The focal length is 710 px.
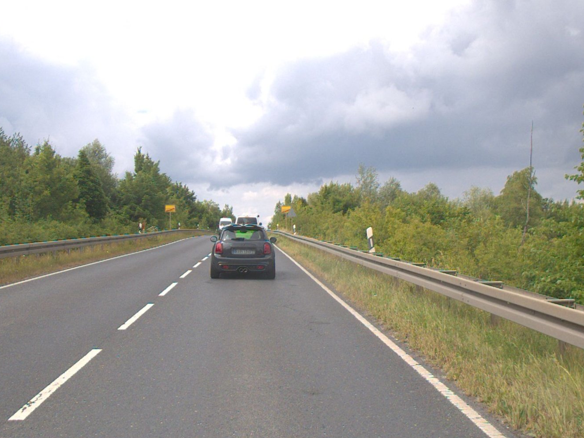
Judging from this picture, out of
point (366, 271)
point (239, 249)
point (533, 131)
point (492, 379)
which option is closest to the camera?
point (492, 379)

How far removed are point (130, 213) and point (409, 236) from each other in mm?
53674

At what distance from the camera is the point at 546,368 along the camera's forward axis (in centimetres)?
653

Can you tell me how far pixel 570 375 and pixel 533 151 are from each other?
1466 cm

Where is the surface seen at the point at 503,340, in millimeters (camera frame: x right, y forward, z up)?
(2325, 7953, -1271)

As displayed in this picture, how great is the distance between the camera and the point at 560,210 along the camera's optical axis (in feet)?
33.5

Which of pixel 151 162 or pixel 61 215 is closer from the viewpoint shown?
pixel 61 215

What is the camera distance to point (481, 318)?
9345 millimetres

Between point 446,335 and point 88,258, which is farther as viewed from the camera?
point 88,258

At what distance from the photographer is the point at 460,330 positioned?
28.5 ft

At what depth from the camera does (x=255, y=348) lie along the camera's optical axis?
859 centimetres

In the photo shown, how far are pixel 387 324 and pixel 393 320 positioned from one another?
13 cm

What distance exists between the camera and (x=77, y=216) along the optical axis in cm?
4096

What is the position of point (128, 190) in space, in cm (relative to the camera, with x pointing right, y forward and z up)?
(-1703, 7322, 282)

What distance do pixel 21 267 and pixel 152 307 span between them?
8.60 m

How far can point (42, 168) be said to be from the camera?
3594 centimetres

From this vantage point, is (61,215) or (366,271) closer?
(366,271)

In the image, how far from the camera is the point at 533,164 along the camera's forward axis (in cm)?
1992

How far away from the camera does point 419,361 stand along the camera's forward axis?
7.93 metres

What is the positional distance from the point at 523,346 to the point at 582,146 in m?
4.84

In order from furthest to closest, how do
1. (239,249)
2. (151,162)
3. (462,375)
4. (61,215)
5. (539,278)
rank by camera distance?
1. (151,162)
2. (61,215)
3. (239,249)
4. (539,278)
5. (462,375)

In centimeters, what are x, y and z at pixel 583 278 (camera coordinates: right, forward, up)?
(406, 1017, -80)

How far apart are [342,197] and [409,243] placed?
163ft
